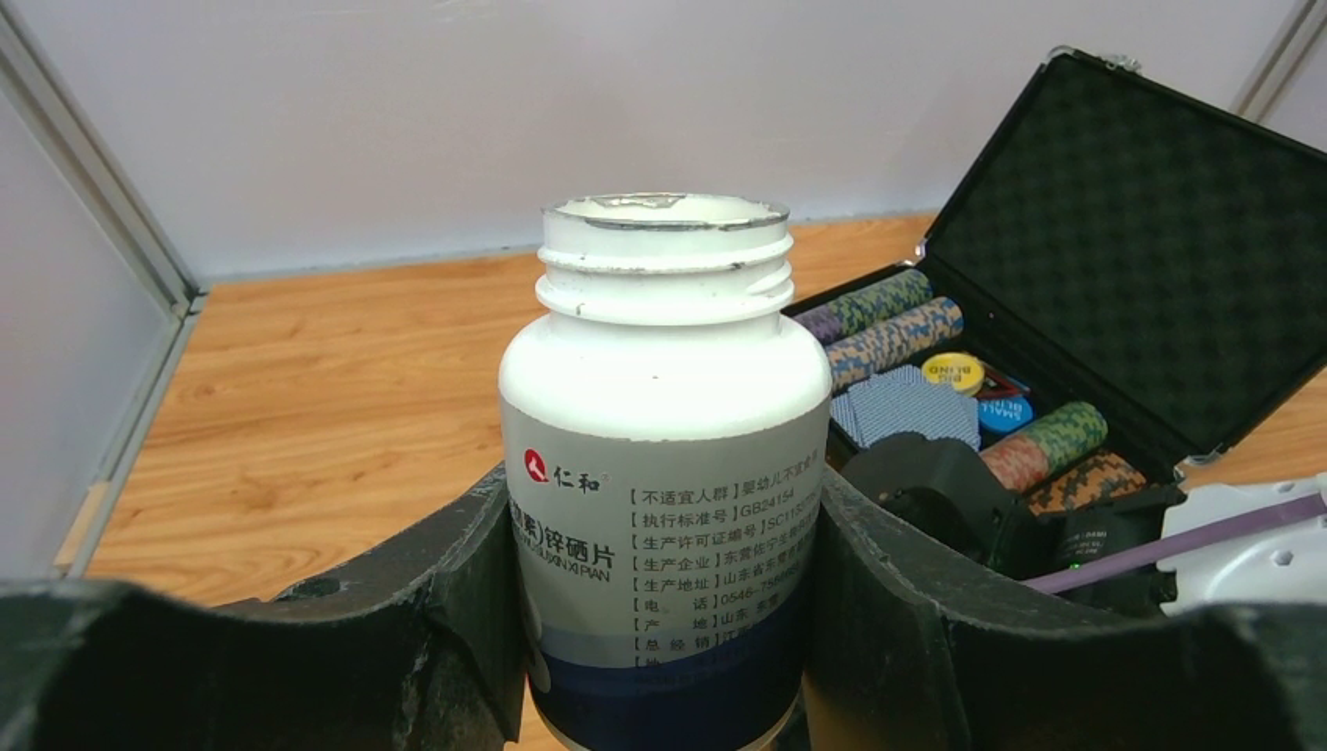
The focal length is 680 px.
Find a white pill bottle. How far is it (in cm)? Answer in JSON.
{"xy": [665, 379], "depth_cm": 8.3}
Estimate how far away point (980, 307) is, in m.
0.601
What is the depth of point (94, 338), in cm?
57.9
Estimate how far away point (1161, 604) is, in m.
0.254
